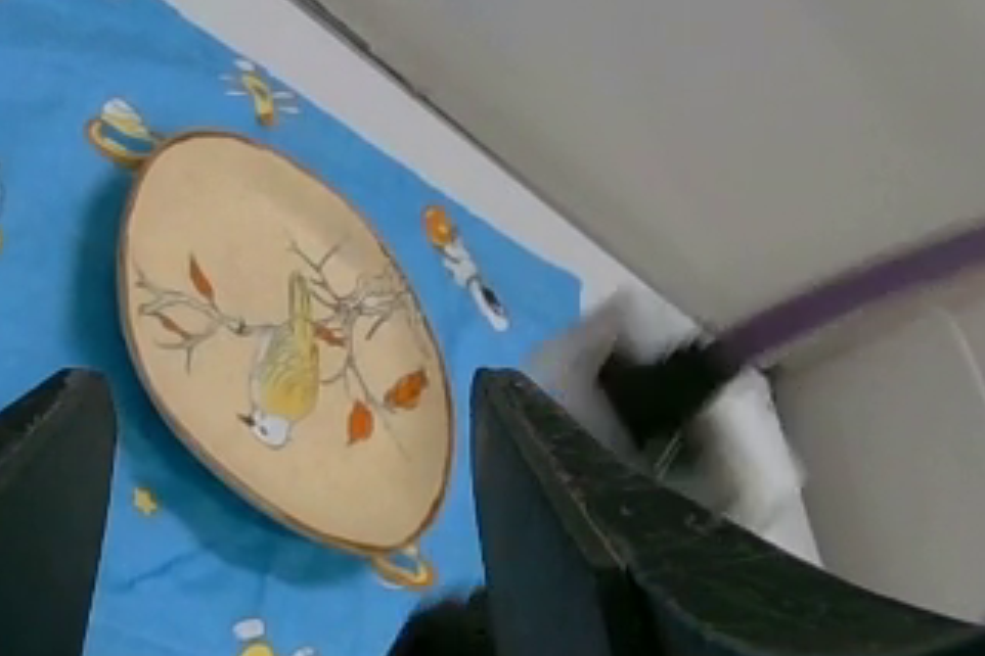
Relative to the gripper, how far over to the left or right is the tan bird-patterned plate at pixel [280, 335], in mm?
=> 16 millimeters to the left
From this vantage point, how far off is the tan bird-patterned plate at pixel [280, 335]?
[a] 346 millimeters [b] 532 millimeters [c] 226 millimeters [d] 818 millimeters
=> [b] 532 millimeters
